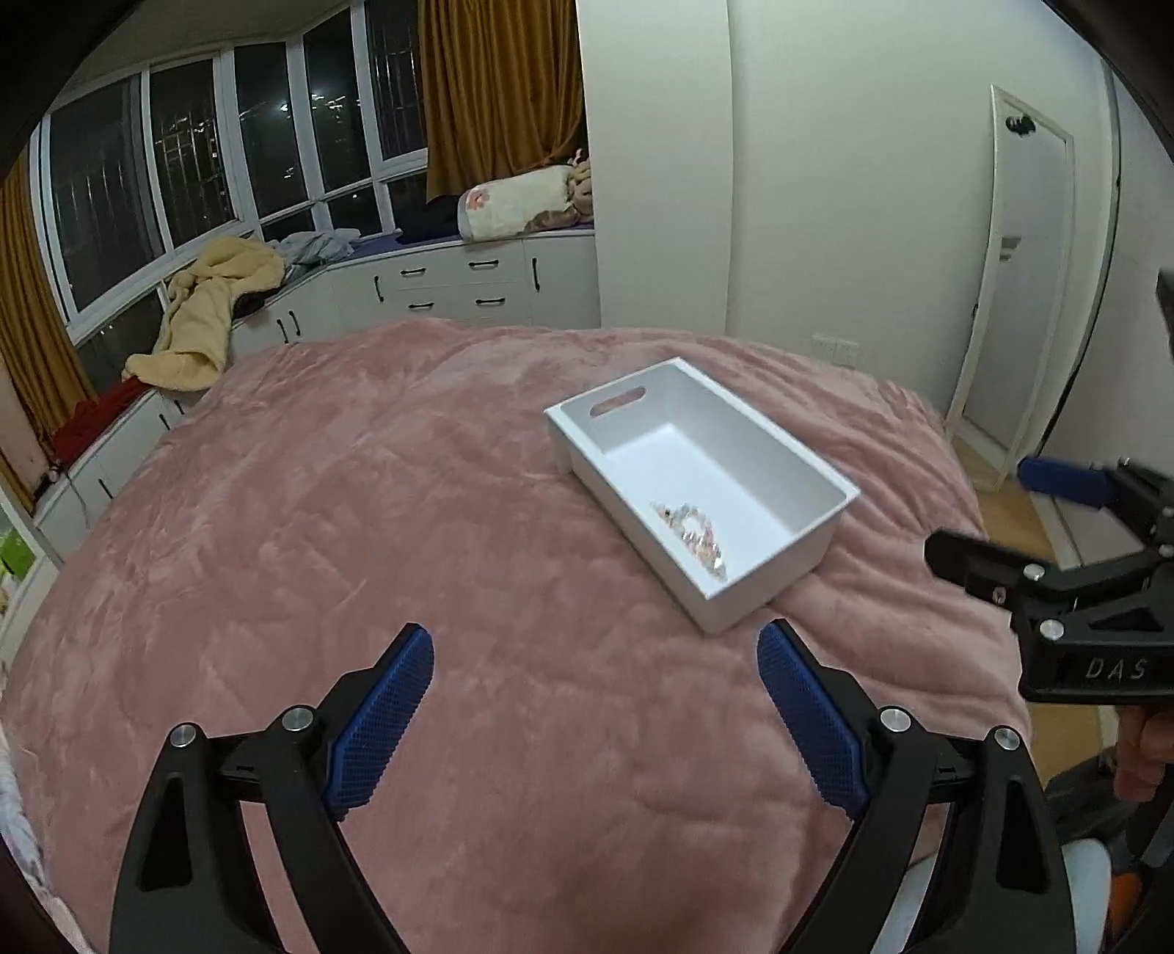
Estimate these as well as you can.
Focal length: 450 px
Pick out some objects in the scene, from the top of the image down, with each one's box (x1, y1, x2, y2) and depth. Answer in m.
beige blanket: [458, 164, 580, 241], 1.308 m
gray cloth: [267, 228, 360, 282], 1.563 m
white cabinet: [522, 232, 601, 329], 1.517 m
white cabinet: [331, 241, 525, 314], 1.697 m
white cabinet: [316, 262, 389, 332], 1.764 m
white cabinet: [230, 269, 349, 364], 1.644 m
white cabinet: [380, 283, 530, 325], 1.660 m
white plastic box: [546, 358, 859, 633], 0.585 m

